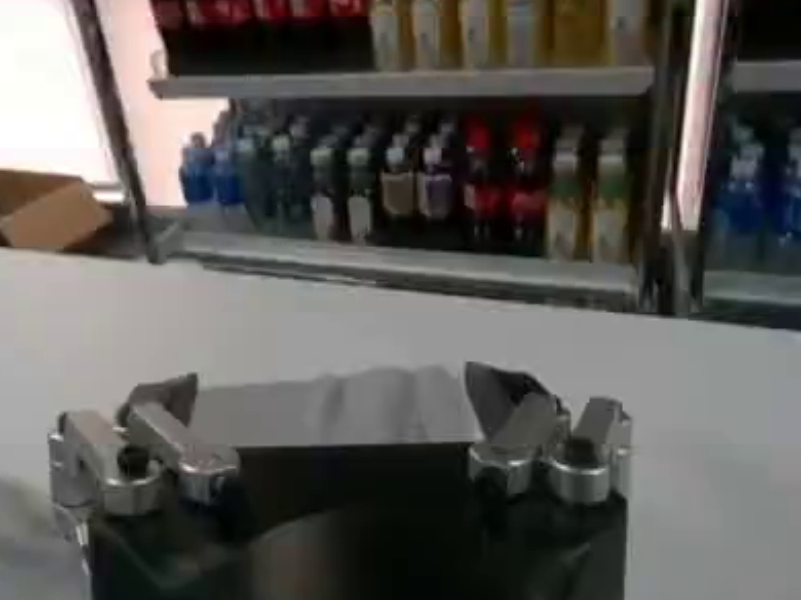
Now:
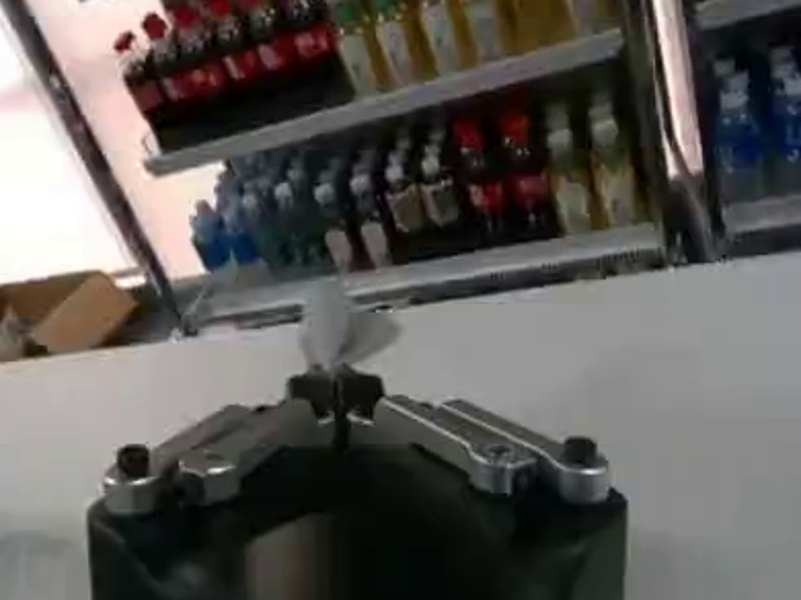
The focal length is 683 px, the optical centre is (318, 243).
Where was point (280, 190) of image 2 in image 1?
[278, 142]
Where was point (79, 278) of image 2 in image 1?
[59, 180]
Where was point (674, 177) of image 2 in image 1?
[666, 229]
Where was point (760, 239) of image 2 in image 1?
[732, 309]
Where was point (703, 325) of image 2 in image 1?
[662, 383]
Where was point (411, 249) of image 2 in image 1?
[393, 234]
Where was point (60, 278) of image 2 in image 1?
[40, 176]
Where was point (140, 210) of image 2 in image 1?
[134, 128]
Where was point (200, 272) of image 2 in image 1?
[179, 204]
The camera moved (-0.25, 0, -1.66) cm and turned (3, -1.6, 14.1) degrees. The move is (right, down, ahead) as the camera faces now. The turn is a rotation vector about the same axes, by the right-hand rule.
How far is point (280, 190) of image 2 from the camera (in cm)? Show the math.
Same point in image 1: (278, 142)
Lens distortion: small
Corrected for the turn = (278, 142) rotated by (-3, 1.6, -14.1) degrees = (278, 188)
Disparity in x = 278 - 280 = -2 px, too small to triangulate
Depth by eye ~ 132.3 cm
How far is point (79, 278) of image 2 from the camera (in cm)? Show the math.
Same point in image 1: (59, 180)
Lens distortion: small
Corrected for the turn = (59, 180) rotated by (-3, 1.6, -14.1) degrees = (78, 278)
Disparity in x = 78 - 79 = -1 px, too small to triangulate
Depth by eye ~ 239.5 cm
